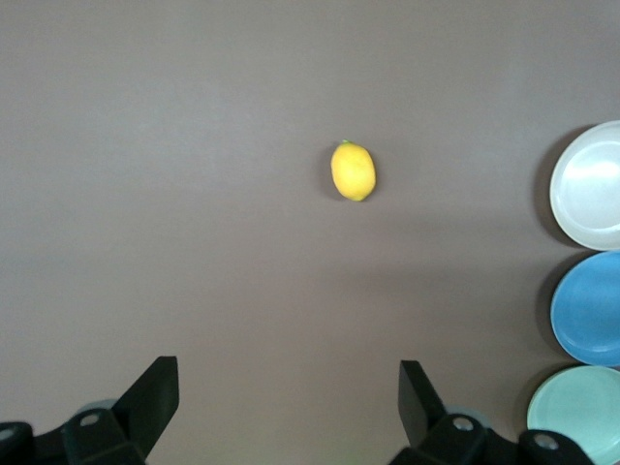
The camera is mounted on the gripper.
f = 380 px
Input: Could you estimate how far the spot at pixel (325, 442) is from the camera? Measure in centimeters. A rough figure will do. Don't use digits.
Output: sixty-eight centimetres
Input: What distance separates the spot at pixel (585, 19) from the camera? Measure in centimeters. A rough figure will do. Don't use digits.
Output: fifty-six centimetres
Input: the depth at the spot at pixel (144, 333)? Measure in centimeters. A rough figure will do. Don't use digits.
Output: sixty-five centimetres
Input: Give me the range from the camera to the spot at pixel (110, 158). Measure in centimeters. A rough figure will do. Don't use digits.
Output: sixty-one centimetres
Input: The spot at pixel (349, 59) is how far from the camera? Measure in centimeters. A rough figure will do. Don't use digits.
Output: fifty-eight centimetres
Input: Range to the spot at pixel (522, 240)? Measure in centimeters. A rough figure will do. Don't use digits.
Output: sixty-two centimetres
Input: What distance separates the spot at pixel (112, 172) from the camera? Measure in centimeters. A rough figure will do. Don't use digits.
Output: sixty-one centimetres
